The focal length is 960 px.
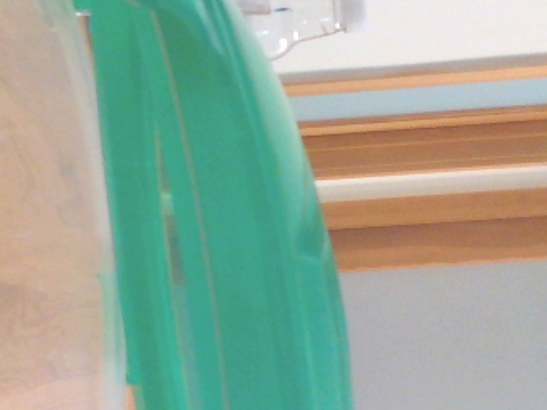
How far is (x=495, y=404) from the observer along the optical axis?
98.74 inches

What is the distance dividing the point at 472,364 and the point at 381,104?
712mm

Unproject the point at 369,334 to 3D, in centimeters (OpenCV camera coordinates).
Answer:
(24.3, 32.9, 254.3)

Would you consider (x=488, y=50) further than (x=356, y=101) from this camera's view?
No

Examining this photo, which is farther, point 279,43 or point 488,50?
point 488,50

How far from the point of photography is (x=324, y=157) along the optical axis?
2.468m

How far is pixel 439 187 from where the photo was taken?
2.567 meters

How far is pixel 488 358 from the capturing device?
2532 millimetres

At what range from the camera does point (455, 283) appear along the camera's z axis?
2.574m

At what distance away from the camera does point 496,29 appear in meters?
1.401

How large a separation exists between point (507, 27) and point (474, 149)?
1095 mm

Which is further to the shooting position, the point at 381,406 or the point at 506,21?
the point at 381,406

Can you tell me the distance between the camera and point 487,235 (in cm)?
259.2

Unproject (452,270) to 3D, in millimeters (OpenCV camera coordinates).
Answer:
(461, 167, 2580)

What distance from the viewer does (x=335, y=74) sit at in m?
1.501

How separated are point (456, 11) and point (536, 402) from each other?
4.717 feet

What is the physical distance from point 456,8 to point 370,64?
173mm

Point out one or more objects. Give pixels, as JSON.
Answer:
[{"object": "lid", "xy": [200, 220]}]
